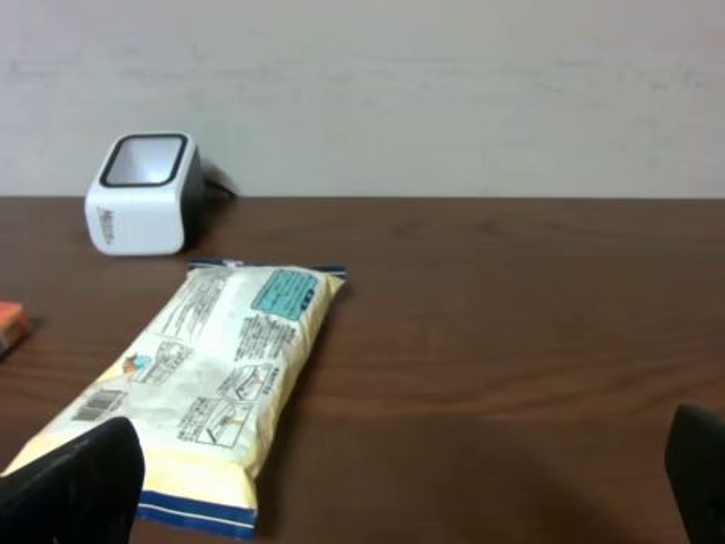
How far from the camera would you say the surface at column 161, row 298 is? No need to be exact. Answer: About 44 centimetres
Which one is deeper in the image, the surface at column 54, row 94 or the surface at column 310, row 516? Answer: The surface at column 54, row 94
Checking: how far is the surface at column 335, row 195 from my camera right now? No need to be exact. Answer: About 62 centimetres
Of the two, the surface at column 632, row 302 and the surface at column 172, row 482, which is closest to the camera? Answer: The surface at column 172, row 482
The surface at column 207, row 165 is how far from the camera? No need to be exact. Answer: About 61 centimetres
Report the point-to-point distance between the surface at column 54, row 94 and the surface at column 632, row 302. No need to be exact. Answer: About 62 centimetres
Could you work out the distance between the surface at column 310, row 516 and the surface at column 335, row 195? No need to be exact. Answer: About 42 centimetres
